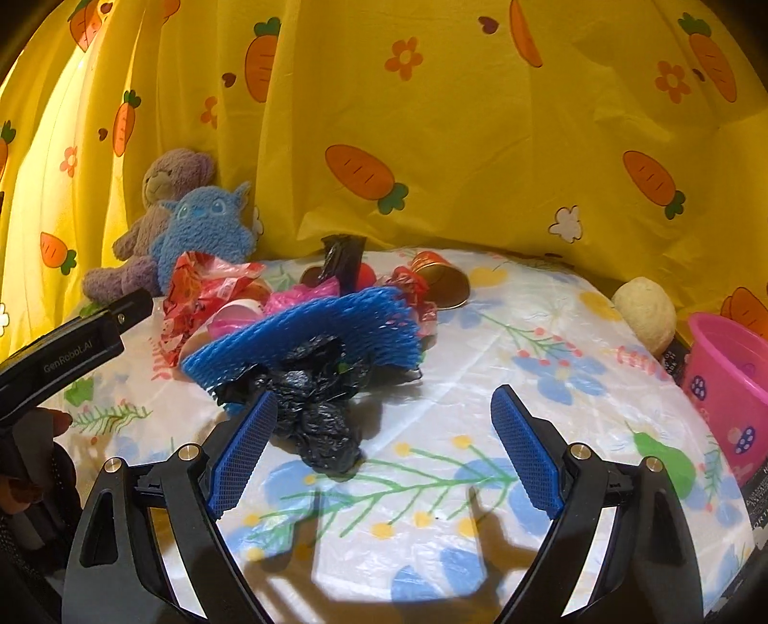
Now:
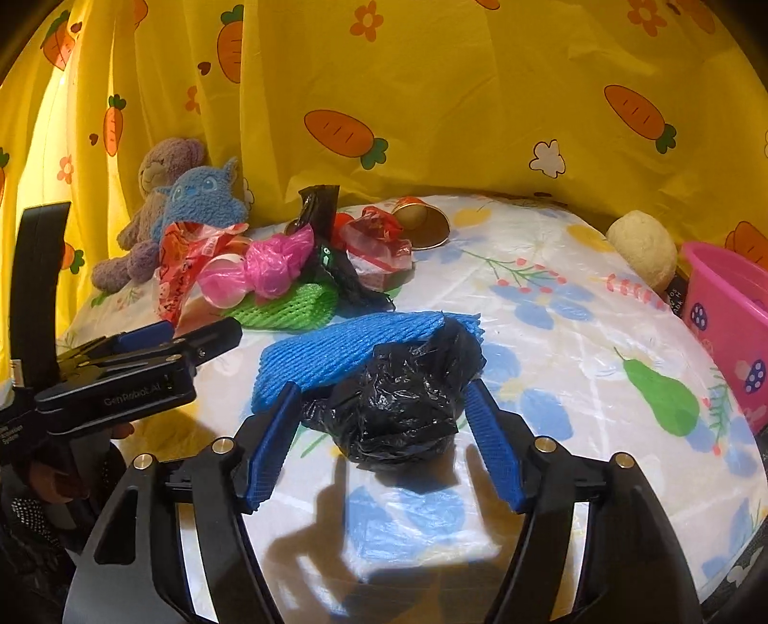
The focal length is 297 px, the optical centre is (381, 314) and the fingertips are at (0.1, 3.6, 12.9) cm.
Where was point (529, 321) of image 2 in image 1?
[551, 396]
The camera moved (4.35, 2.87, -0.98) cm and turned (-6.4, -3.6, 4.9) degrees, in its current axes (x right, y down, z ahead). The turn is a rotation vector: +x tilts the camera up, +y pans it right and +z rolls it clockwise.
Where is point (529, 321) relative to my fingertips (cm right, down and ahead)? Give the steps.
Same point in image 1: (551, 396)
Lens distortion: too large to triangulate
Estimated depth: about 23.1 cm
Right of the camera: about 12.6 cm
Down from the camera: about 0.6 cm
Offset = (right, down, depth) - fingertips = (12.6, 0.6, 23.1) - (0.1, 3.6, 12.9) = (12.5, -3.0, 10.2) cm
Would closing now pinch that exact spot? no
